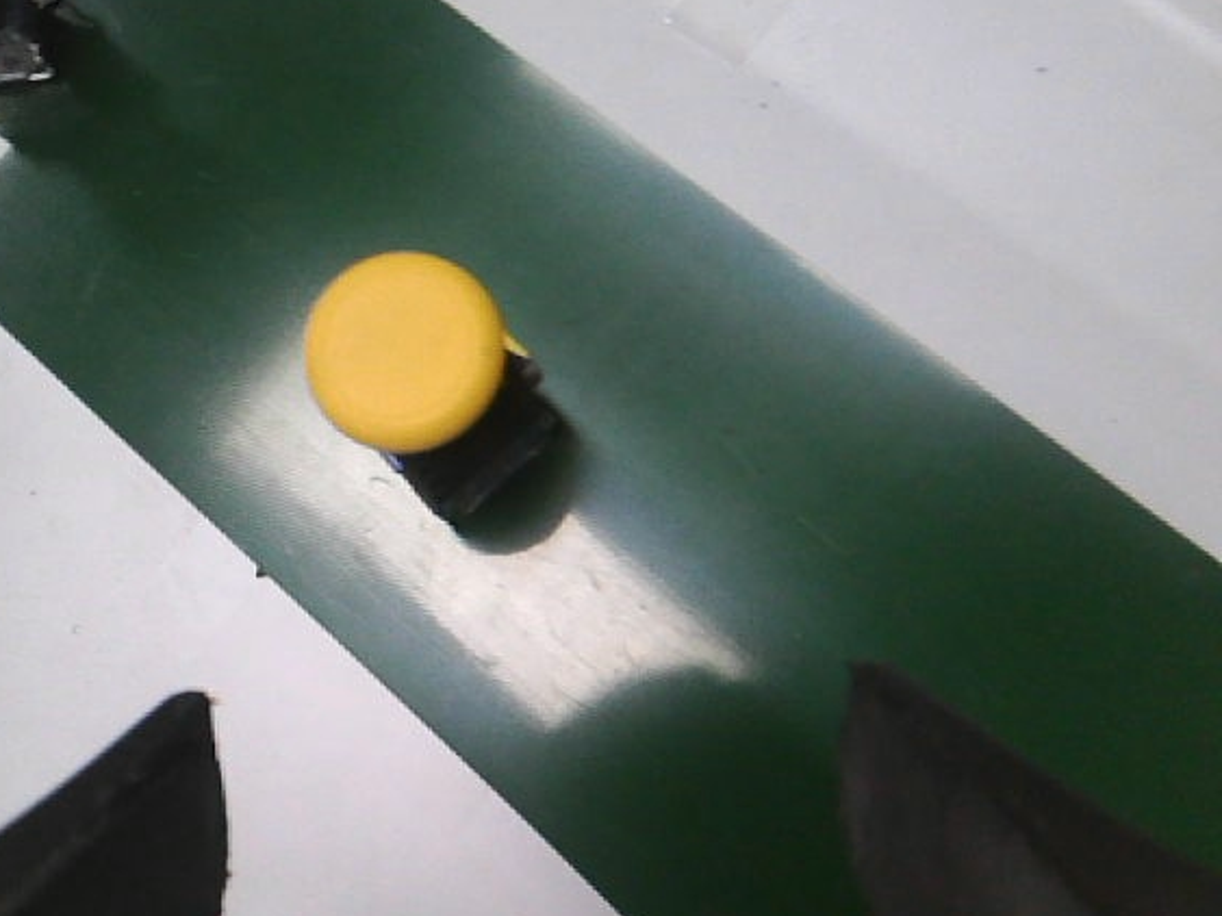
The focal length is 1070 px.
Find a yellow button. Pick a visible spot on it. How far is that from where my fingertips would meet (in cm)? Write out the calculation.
Where the fingertips would meet: pixel (548, 763), depth: about 11.7 cm
Yellow button: pixel (404, 337), depth: about 18.8 cm
Forward = object depth - fingertip depth = 18.8 - 11.7 = 7.1 cm
Right of the fingertips: about -2.3 cm
Down from the fingertips: about -5.5 cm
Straight-line distance = sqrt(forward^2 + right^2 + down^2) = sqrt(7.1^2 + (-2.3)^2 + (-5.5)^2) = 9.3 cm
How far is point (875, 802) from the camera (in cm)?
10.7
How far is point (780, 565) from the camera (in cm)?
24.9
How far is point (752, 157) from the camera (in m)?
0.346
